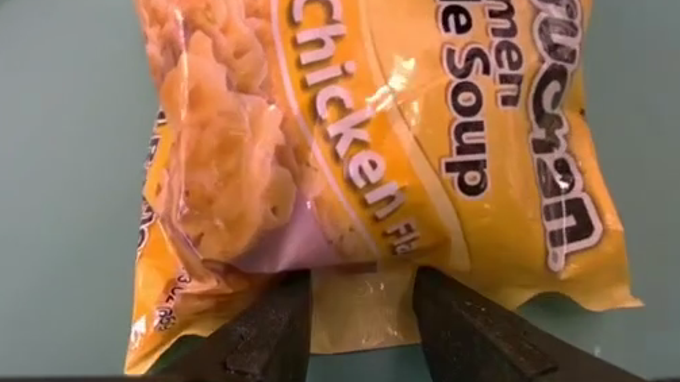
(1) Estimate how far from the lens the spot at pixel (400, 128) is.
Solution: 8.5 cm
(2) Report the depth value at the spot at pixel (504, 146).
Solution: 8.8 cm
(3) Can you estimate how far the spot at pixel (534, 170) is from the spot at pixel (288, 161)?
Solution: 5.0 cm
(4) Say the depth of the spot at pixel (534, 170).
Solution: 9.0 cm
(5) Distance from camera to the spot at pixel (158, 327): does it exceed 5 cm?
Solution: yes
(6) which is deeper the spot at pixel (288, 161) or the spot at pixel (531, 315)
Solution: the spot at pixel (531, 315)
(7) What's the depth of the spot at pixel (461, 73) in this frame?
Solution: 8.7 cm
